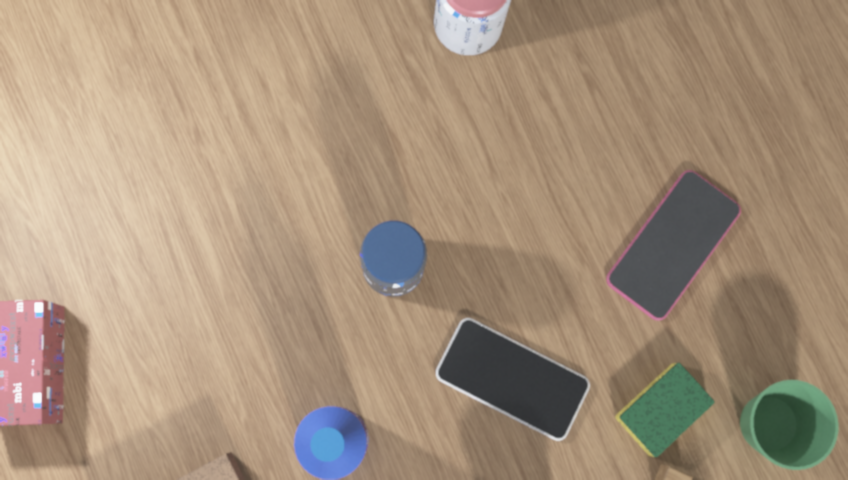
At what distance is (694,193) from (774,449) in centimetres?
28.2

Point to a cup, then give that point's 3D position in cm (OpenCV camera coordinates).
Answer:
(791, 424), at (38.7, 19.4, 117.5)

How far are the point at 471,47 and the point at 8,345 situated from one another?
1.843ft

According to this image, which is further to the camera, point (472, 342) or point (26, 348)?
point (472, 342)

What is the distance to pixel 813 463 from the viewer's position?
3.606ft

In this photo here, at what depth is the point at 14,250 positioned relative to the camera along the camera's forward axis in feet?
3.872

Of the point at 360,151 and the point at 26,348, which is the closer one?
the point at 26,348

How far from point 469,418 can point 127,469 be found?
357 millimetres

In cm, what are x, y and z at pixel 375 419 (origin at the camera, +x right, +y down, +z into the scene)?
(-5.1, 18.7, 116.6)

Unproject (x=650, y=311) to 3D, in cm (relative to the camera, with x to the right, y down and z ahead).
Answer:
(24.0, 7.6, 118.4)

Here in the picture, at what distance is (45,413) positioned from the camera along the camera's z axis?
3.595ft

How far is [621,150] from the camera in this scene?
3.996 ft

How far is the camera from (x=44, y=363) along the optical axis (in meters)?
1.097

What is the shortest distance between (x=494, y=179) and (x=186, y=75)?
35.3 cm

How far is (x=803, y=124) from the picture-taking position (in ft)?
4.032

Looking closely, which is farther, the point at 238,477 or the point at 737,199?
the point at 737,199

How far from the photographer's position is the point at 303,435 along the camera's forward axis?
1.033m

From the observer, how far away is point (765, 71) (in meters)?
1.237
